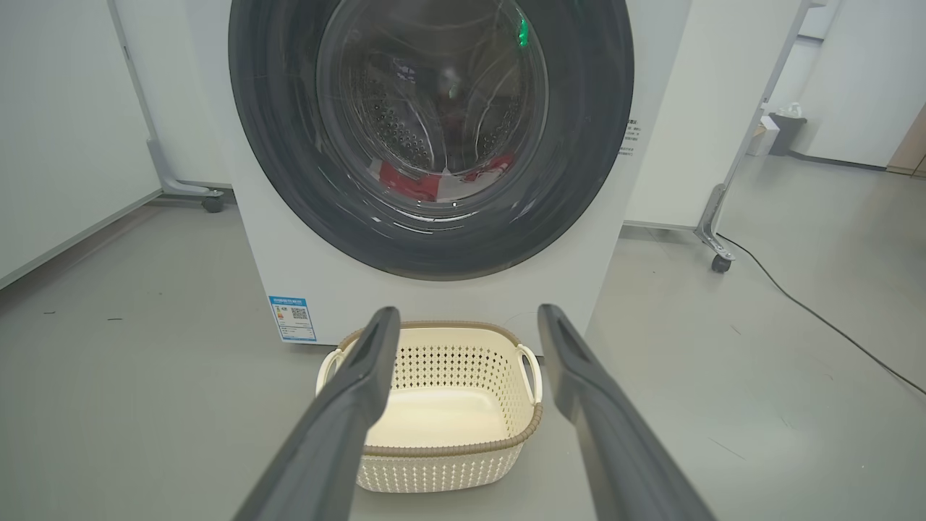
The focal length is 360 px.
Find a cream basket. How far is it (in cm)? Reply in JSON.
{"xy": [458, 422], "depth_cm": 55.2}
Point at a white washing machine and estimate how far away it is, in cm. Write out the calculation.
Pixel: (432, 124)
Edge pixels: (231, 176), (636, 176)
Size in pixels = 636 - 231 = 405 px
True size: about 54.8 cm
Depth = focal length * true size / size in pixels = 360 * 54.8 / 405 = 48.7 cm
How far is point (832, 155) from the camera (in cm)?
239.9
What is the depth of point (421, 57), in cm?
45.9
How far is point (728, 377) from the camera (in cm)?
68.8
